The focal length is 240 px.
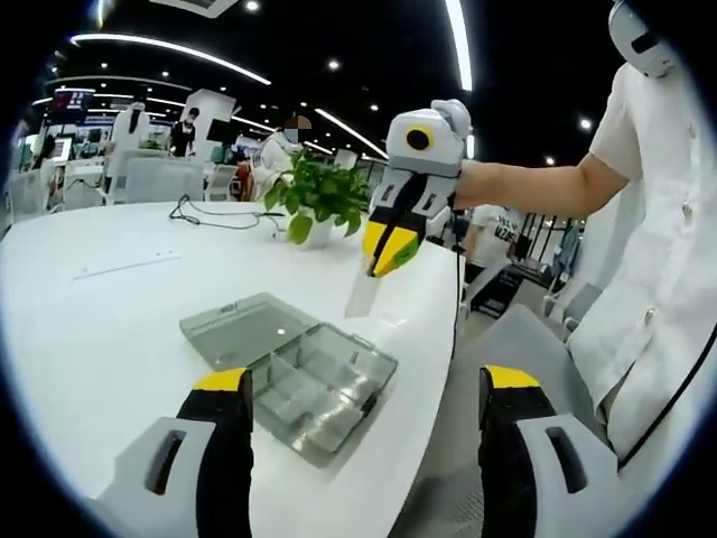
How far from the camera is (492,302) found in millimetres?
2721

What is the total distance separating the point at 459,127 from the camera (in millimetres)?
190

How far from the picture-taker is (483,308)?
2.77 meters

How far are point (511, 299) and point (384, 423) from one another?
3001 mm

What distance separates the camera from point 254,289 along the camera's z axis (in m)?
0.41

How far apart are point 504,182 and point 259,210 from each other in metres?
1.08

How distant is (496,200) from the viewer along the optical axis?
0.28 meters

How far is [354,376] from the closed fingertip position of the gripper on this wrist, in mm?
192

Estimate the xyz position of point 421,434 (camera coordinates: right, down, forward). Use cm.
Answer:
(6.8, 19.5, 22.0)

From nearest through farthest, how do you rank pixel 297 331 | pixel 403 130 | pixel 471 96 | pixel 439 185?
pixel 403 130 → pixel 439 185 → pixel 297 331 → pixel 471 96

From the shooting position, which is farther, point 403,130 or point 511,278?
point 511,278

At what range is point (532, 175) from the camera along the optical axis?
0.832 ft

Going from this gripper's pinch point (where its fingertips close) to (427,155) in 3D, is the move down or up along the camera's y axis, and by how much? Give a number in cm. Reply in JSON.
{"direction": "up", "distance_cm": 16.9}

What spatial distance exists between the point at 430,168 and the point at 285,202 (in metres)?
0.55

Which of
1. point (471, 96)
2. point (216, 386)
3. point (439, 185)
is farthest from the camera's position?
point (471, 96)

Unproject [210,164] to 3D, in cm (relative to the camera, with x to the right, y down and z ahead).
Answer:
(-230.0, -155.5, 275.2)

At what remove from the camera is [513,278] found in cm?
254.1

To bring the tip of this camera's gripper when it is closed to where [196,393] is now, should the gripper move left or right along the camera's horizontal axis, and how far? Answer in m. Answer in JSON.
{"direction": "left", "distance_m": 0.072}

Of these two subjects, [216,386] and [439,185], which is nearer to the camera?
[216,386]

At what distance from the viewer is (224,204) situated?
981 mm

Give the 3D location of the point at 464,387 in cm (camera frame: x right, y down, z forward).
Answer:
(14.9, 17.6, 29.3)

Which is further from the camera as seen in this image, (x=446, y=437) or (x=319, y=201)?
(x=319, y=201)

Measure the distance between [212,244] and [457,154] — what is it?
23.05 inches

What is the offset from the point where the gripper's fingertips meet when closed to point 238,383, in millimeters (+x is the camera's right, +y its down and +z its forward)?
(-58, -8, -33)

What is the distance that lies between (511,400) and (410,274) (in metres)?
0.76

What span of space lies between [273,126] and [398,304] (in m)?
5.81

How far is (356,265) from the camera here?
73.0cm
